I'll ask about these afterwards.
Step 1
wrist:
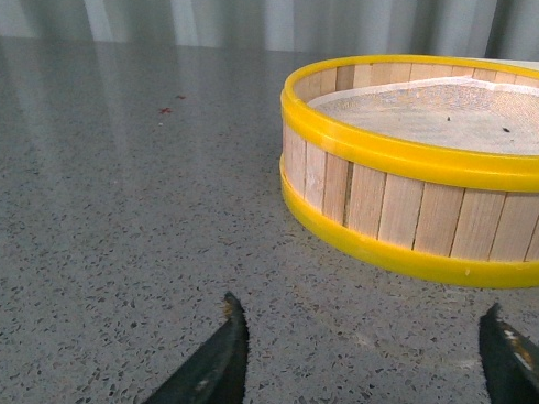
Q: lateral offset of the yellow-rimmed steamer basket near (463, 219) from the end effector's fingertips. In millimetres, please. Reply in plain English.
The side offset from the fingertips to the yellow-rimmed steamer basket near (463, 219) works out to 56 mm right.
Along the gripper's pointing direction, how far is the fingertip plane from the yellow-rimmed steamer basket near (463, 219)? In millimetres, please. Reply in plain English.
The yellow-rimmed steamer basket near (463, 219) lies ahead of the gripper tips, along the gripper axis, by 98 mm.
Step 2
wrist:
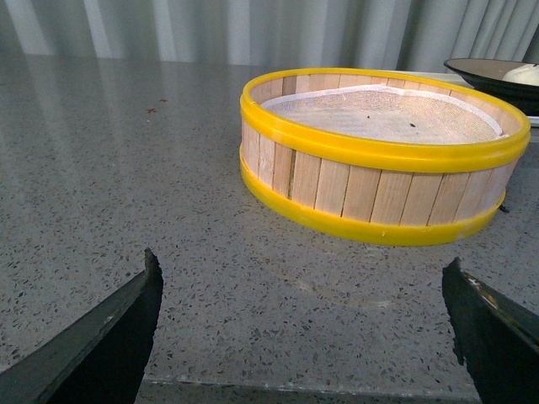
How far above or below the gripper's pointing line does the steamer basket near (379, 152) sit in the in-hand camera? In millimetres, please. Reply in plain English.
For the arm to point straight at the steamer basket near (379, 152), its up/down shift in the gripper's own frame is 3 mm up.
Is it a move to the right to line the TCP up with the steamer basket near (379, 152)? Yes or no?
Yes
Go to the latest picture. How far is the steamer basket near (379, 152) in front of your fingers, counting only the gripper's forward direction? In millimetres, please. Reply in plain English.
The remaining forward travel before the fingers are even with the steamer basket near (379, 152) is 99 mm.
